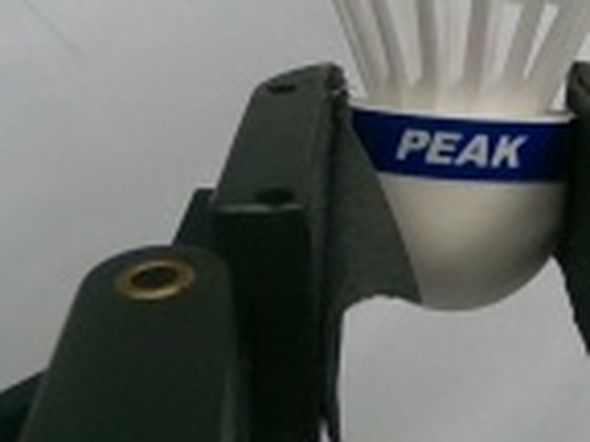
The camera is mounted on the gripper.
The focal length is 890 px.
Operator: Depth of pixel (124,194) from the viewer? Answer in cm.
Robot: 20.5 cm, roughly.
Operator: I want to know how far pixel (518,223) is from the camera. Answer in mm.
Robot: About 89 mm.
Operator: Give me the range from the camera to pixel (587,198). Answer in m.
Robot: Approximately 0.088 m.
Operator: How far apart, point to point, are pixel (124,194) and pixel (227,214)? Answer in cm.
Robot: Straight line: 13.1 cm.
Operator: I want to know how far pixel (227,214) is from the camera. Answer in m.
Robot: It's about 0.078 m away.
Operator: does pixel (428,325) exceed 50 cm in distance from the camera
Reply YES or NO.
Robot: NO
